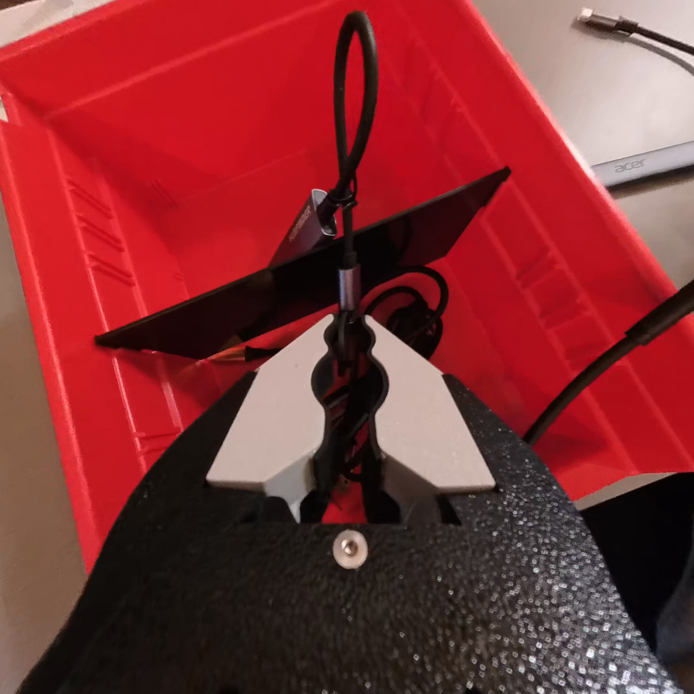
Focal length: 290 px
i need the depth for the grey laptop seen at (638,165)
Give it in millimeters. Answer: 209 mm.
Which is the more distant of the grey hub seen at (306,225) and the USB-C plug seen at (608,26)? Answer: The USB-C plug.
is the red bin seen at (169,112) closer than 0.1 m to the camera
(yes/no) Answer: No.
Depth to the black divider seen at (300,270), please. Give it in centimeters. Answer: 13.8 cm.
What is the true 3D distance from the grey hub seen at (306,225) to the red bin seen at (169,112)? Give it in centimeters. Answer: 13.2 cm.
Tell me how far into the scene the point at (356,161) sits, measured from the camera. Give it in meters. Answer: 0.106 m.
